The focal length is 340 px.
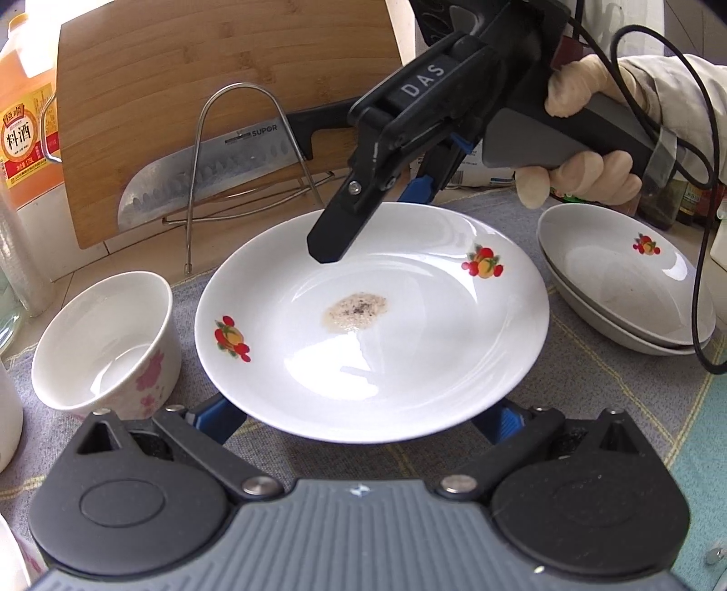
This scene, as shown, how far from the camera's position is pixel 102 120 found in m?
0.252

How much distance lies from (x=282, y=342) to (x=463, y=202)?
345 mm

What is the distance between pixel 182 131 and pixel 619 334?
45.5 centimetres

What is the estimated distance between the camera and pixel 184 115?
0.296m

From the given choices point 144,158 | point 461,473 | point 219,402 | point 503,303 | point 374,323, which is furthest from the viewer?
point 144,158

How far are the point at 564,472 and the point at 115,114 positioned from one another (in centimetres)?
44.5

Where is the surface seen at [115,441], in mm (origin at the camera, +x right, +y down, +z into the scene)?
(-66, 37, 68)

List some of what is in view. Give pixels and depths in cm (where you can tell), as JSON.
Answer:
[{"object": "cooking wine bottle", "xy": [27, 132]}, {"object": "wire rack", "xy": [246, 155]}, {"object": "white bowl", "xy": [105, 341], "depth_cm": 23.7}, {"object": "bamboo cutting board", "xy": [227, 91], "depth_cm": 30.7}, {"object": "white plate", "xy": [373, 337], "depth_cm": 17.2}, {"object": "cleaver", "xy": [205, 168], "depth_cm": 31.6}]

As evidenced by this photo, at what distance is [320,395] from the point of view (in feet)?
0.479

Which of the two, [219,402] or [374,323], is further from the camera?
[374,323]

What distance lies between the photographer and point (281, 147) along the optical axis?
0.343 meters

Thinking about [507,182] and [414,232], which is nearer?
[414,232]

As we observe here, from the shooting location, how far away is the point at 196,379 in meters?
0.222

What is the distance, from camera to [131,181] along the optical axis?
28.4 centimetres

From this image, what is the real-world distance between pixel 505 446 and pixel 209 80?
41.9 centimetres

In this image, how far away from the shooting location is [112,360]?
0.767 ft

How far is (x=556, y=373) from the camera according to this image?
8.41 inches

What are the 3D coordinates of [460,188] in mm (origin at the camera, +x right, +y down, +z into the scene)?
(146, -167, 460)
